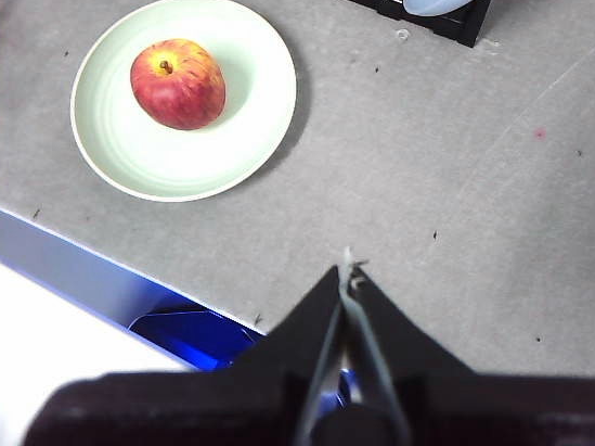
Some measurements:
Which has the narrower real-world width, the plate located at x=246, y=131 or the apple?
apple

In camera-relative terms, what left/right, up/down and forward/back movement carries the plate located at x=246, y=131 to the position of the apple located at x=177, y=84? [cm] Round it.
left 4; up 3; back 5

